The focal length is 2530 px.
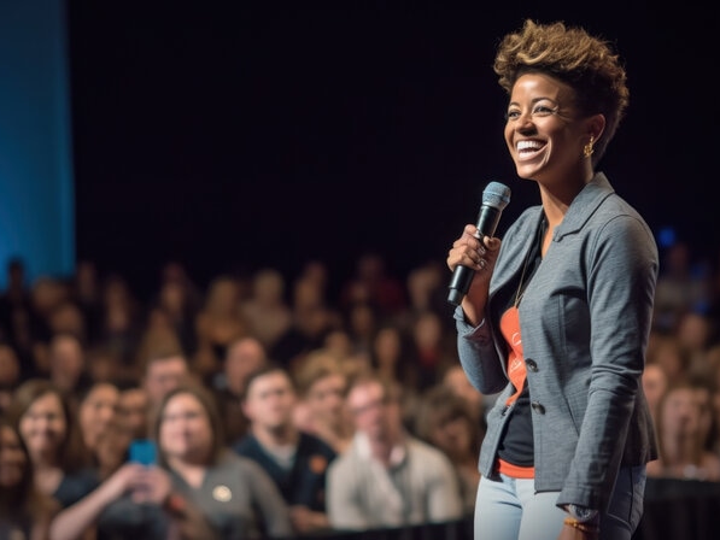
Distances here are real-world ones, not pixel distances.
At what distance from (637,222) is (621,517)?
43cm

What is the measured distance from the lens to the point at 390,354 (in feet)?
44.7

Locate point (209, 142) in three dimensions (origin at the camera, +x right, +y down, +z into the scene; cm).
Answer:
(-146, -123, 2451)

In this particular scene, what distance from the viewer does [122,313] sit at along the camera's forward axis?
1533cm

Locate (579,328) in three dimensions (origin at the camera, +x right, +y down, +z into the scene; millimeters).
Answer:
(320, 85, 3700)

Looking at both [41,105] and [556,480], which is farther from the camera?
[41,105]

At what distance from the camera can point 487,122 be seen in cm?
2007

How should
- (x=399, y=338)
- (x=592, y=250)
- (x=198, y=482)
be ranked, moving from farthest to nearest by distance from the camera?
(x=399, y=338) > (x=198, y=482) > (x=592, y=250)

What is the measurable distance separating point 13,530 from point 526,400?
440 cm

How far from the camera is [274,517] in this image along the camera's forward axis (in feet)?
28.5

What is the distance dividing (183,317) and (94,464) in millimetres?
6450

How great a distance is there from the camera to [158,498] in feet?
26.4

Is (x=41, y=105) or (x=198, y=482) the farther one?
(x=41, y=105)

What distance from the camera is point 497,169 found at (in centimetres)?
1859

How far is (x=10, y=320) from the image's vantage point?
643 inches

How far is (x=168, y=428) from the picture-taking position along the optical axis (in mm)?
8614

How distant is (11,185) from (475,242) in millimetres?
19757

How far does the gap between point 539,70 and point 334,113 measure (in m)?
20.1

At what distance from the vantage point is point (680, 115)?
2055 centimetres

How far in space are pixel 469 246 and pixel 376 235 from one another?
65.0ft

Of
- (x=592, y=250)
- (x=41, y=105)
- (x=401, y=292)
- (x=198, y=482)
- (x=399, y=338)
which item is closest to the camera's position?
(x=592, y=250)

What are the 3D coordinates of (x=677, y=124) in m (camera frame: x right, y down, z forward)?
(2.57, -1.18, 20.53)

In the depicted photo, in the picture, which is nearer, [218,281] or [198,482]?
[198,482]
